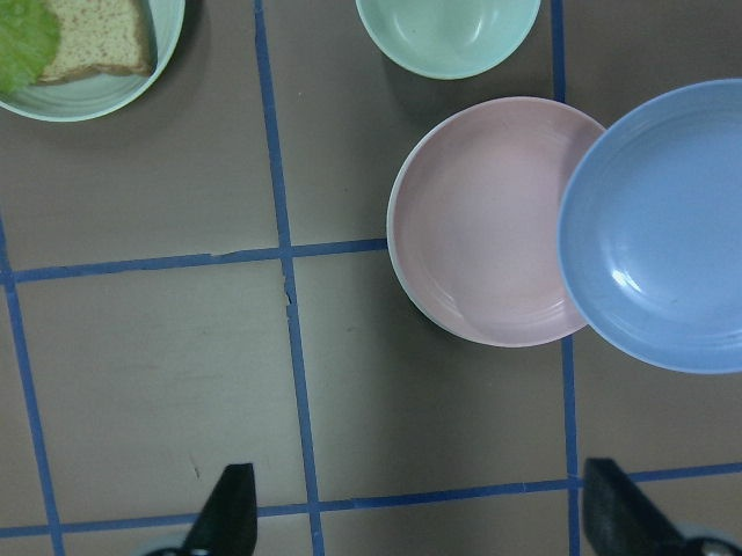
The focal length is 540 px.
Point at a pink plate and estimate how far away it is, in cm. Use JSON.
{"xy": [472, 214], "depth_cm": 46.3}
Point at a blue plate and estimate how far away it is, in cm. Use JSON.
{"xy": [650, 240], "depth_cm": 41.0}
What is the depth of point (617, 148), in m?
0.39
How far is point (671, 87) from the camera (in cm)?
45.5
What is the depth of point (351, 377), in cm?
48.8
